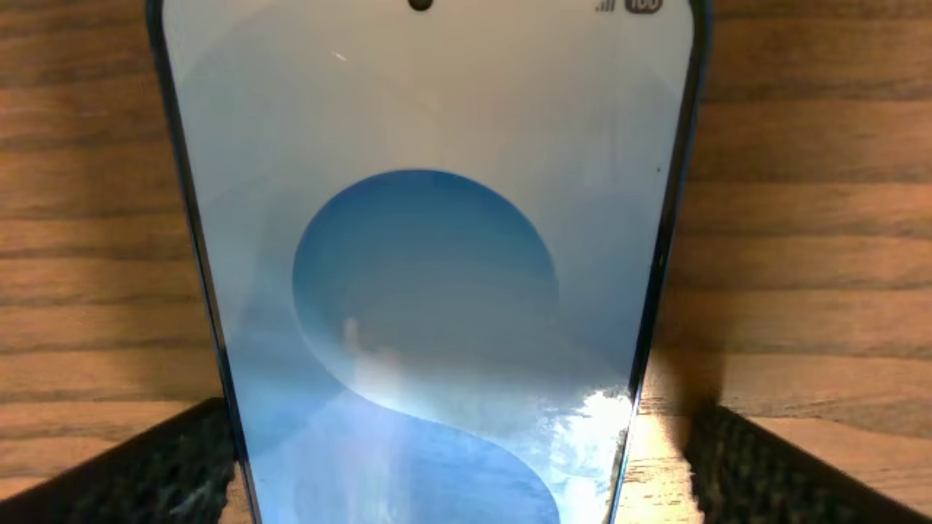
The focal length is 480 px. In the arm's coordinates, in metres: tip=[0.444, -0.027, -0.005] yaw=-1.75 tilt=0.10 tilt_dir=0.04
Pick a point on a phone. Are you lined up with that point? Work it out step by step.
Phone: at (431, 144)
Going straight down, the gripper lands at: (465, 429)
Gap right in the picture ≈ -0.005 m
Gap up in the picture ≈ 0.057 m
Picture right, in the arm's axes = (cos(yaw), sin(yaw)) = (cos(-1.75), sin(-1.75)) = (-0.178, -0.984)
Picture up, in the arm's axes = (-sin(yaw), cos(yaw)) = (0.984, -0.178)
Move = gap right × picture right + gap up × picture up = -0.005 × (-0.178, -0.984) + 0.057 × (0.984, -0.178) = (0.057, -0.005) m
Goal = tip + move = (0.444, -0.027) + (0.057, -0.005) = (0.501, -0.032) m
Length of the move = √(0.057² + (-0.005)²) = 0.057 m
Lined up (within 0.02 m)? 0.057 ≥ 0.02, so no
